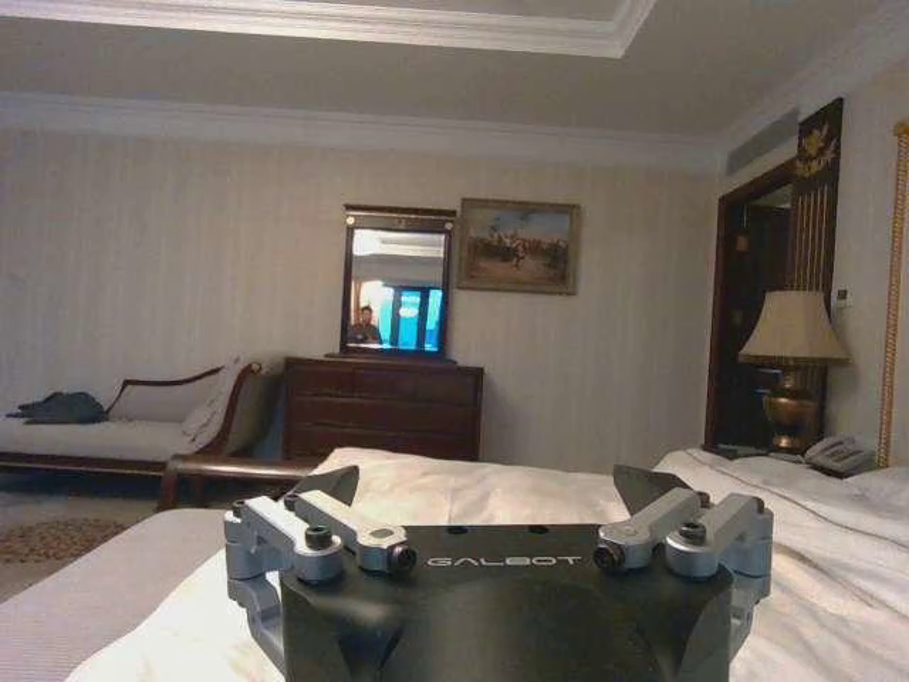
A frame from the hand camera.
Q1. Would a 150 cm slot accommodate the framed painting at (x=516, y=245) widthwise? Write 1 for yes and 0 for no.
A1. 1

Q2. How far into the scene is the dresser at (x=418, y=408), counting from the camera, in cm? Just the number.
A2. 322.9

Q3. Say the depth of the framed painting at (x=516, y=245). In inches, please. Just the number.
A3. 147.2

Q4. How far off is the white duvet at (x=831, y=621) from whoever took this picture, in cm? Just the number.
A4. 84.4

